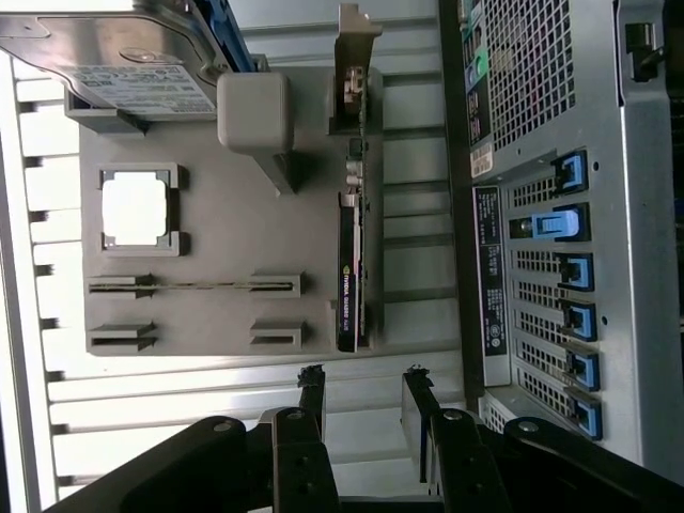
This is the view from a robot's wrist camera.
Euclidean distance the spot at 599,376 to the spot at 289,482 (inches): 6
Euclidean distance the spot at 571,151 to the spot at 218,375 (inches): 11
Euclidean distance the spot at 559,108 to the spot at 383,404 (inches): 9
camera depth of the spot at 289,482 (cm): 8
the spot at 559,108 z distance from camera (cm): 18
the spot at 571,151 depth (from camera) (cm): 17
